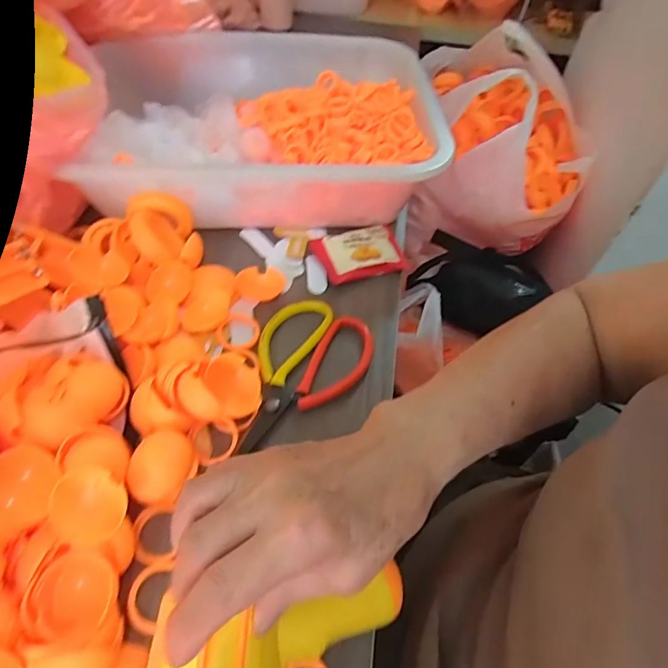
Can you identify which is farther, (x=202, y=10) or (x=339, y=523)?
(x=202, y=10)

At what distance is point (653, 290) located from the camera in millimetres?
229

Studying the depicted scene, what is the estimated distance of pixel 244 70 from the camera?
22.41 inches

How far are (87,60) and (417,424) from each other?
1.438 ft

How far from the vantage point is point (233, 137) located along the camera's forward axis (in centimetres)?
44.0

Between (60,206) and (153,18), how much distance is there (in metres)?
0.28

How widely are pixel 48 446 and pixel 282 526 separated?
17.5 centimetres

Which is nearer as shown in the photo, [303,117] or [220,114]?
[303,117]

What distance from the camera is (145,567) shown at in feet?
0.85

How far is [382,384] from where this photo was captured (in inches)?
13.76

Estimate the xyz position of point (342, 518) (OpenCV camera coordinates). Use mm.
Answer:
(3, 73, 172)

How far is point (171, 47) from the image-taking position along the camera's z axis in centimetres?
53.8

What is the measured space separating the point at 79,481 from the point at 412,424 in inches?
7.40

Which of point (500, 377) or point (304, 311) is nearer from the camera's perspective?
point (500, 377)

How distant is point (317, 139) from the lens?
1.374 ft

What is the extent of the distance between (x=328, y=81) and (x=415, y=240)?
1.171 ft

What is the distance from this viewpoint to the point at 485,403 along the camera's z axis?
0.775 feet

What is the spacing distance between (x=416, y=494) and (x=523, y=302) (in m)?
0.50

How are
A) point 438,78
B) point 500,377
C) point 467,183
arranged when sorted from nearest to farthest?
point 500,377 < point 467,183 < point 438,78

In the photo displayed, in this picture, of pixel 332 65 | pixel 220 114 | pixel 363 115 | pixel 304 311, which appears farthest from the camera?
pixel 332 65

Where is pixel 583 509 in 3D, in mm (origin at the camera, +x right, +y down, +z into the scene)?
(97, 69, 171)

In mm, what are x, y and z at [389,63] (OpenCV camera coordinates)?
(68, -328, 529)

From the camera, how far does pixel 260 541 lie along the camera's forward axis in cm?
16.4
